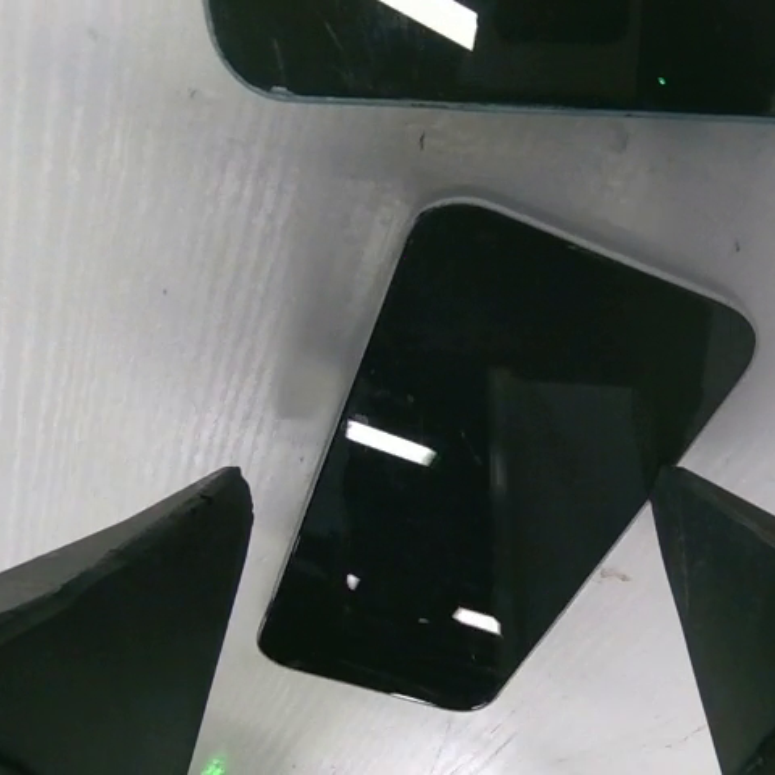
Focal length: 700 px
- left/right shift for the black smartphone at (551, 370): 21 mm to the right
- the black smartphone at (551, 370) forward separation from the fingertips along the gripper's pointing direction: 18 mm
